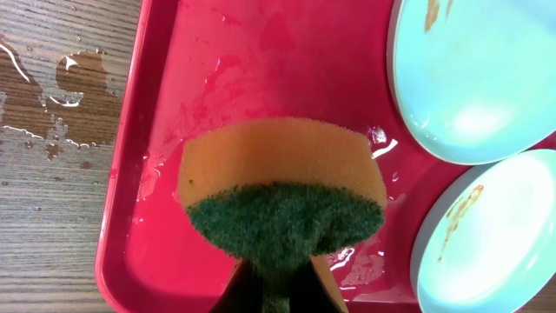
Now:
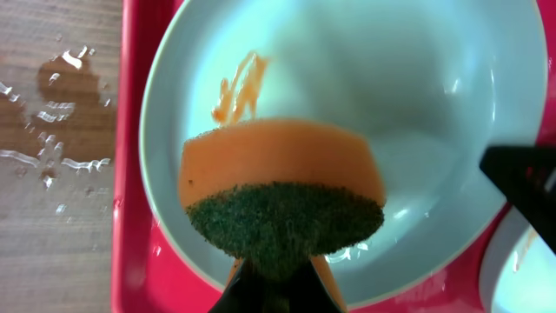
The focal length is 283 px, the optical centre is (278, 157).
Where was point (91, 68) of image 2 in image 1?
[102, 65]
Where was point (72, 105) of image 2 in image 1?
[81, 94]
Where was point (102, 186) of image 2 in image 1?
[99, 162]
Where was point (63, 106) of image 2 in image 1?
[74, 94]
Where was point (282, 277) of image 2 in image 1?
on the gripper
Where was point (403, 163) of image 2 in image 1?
hidden
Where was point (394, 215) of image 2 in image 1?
hidden
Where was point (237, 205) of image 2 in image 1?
moved
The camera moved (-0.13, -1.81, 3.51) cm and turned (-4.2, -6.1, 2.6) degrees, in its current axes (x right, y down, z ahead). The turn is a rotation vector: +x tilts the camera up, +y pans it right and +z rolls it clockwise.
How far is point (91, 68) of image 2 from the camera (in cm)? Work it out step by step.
Match in image 1: (102, 65)
Lens distortion: small
Corrected for the turn = (102, 65) rotated by (4.2, 6.1, -2.6) degrees = (133, 55)
Parallax in x = 133 - 91 = 42 px
Pixels from centre = 133 - 278 = -145 px
Depth = (focal length * move right - pixels from centre * move ahead) / parallax = (283 * (-0.13) - (-145) * 3.51) / 42 = (-36.79 - (-508.95)) / 42 = 472.16 / 42 = 11.2 cm
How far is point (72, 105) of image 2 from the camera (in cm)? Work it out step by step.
Match in image 1: (81, 94)
Lens distortion: small
Corrected for the turn = (81, 94) rotated by (4.2, 6.1, -2.6) degrees = (117, 85)
Parallax in x = 117 - 72 = 45 px
Pixels from centre = 117 - 278 = -161 px
Depth = (focal length * move right - pixels from centre * move ahead) / parallax = (283 * (-0.13) - (-161) * 3.51) / 45 = (-36.79 - (-565.11)) / 45 = 528.32 / 45 = 11.7 cm
